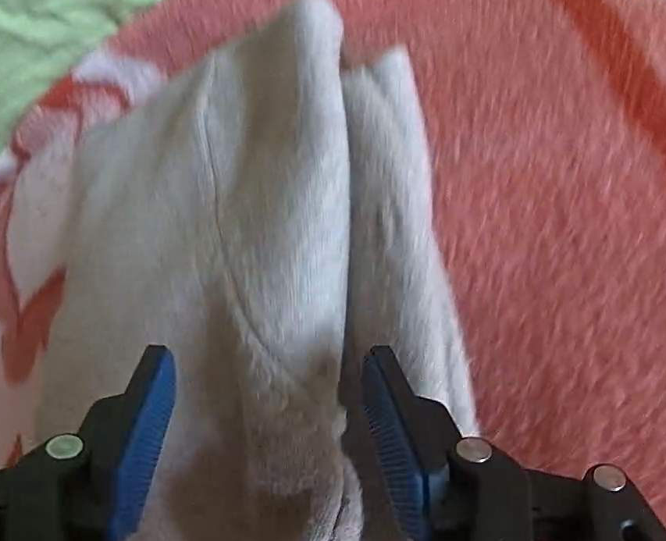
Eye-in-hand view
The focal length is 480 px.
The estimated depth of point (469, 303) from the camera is 182 mm.
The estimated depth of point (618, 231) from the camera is 154 mm.
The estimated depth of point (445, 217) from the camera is 193 mm.
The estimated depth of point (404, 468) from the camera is 87 mm.
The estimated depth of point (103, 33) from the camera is 316 mm.
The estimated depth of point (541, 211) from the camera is 172 mm.
